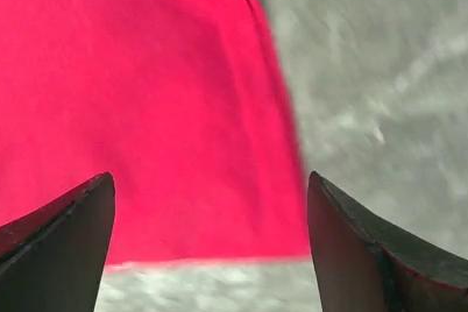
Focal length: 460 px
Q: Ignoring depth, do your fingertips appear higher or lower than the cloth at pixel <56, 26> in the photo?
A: lower
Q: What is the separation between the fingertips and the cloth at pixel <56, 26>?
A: about 19.4 cm
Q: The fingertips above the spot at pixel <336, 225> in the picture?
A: yes
